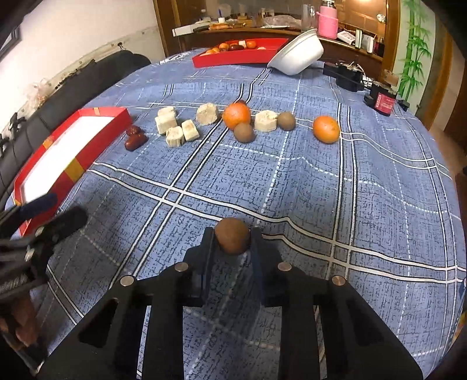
Question: Not the length, the width: how wide is the round brown fruit near (232,232)? Give it in cm.
Answer: Approximately 2 cm

Question: Depth comparison between the wrinkled red date near (137,140) and the round brown fruit near (232,232): which is farther?
Answer: The wrinkled red date

Question: Which sits closer to the camera, the white bowl near (303,50) or the smaller red tray near (247,55), in this frame?
Answer: The white bowl

